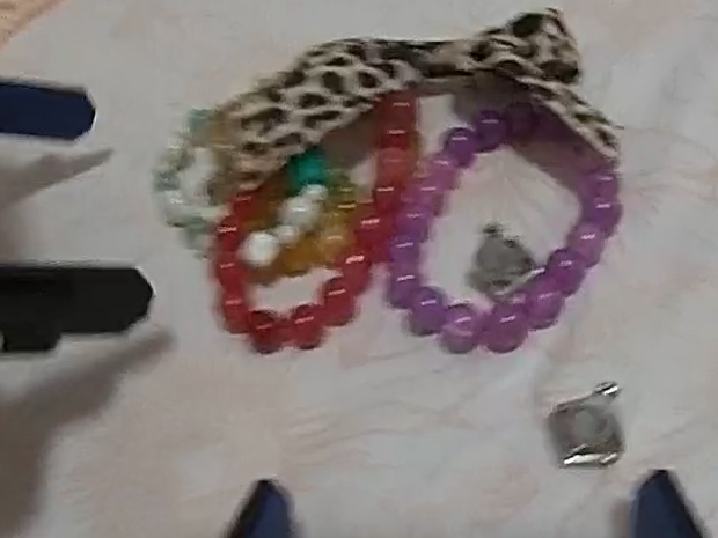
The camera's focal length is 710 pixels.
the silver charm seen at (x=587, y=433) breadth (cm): 1.5
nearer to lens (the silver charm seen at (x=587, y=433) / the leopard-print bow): silver charm
